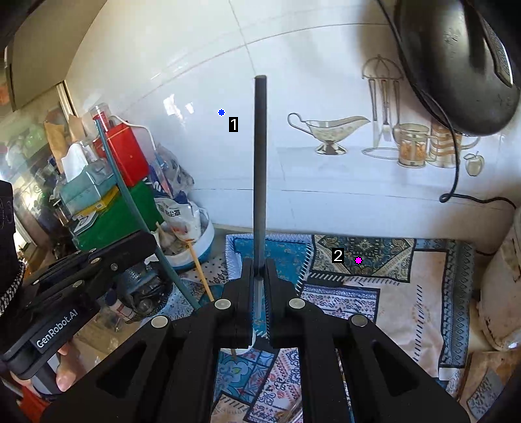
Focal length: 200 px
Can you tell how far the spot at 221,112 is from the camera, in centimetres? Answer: approx. 34.4cm
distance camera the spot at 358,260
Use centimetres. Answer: approx. 41.5cm
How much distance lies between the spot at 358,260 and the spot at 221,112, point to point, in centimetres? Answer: approx. 43.6cm
